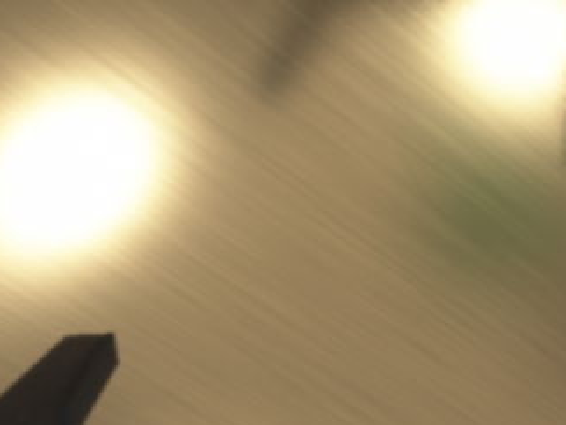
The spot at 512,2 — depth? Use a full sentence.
In this image, the depth of the spot at 512,2 is roughly 13.0 centimetres.

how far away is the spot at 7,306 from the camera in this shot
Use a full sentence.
In camera coordinates, the spot at 7,306 has a depth of 22.0 centimetres.

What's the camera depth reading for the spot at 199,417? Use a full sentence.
The range from the camera to the spot at 199,417 is 23.1 centimetres.

